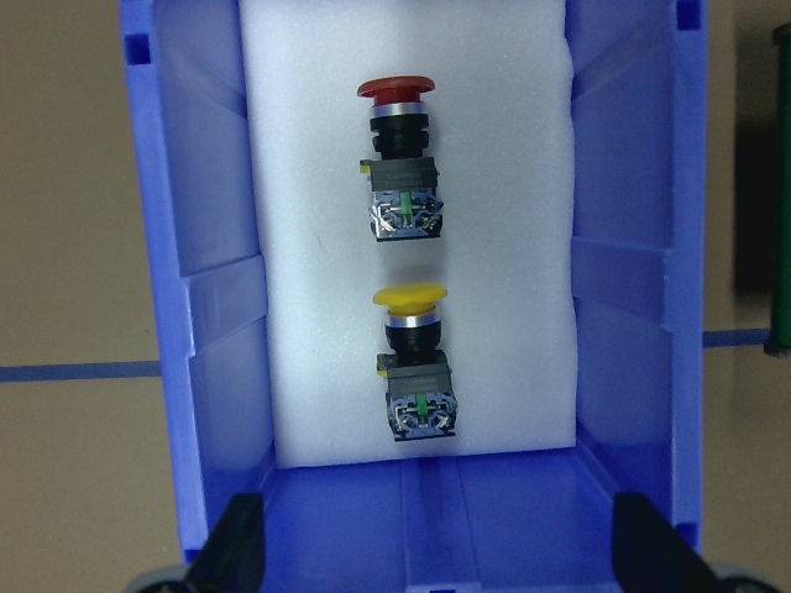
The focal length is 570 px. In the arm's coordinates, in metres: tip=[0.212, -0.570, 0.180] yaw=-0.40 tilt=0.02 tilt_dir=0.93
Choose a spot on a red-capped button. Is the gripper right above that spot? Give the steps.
Red-capped button: at (397, 89)
Going straight down, the gripper lands at: (424, 387)
Offset right in the picture: about -0.011 m
Offset up in the picture: about 0.146 m
Picture right, in the arm's axes = (cos(yaw), sin(yaw)) = (cos(-0.40), sin(-0.40)) = (0.921, -0.389)
Picture up, in the arm's axes = (-sin(yaw), cos(yaw)) = (0.389, 0.921)
Move = offset right * picture right + offset up * picture up = -0.011 * (0.921, -0.389) + 0.146 * (0.389, 0.921) = (0.047, 0.139) m
New position = tip + move = (0.212, -0.570) + (0.047, 0.139) = (0.259, -0.431) m
Distance to move = sqrt(0.047^2 + 0.139^2) = 0.147 m
Lined up (within 0.02 m)? 0.147 >= 0.02, so no
